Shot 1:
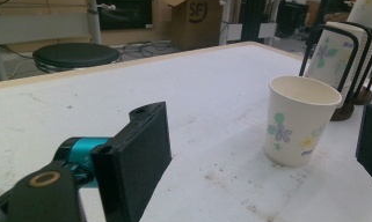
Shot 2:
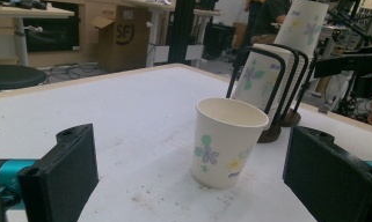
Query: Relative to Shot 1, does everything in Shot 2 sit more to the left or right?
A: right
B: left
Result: B
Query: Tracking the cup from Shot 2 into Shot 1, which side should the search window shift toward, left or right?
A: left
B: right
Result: B
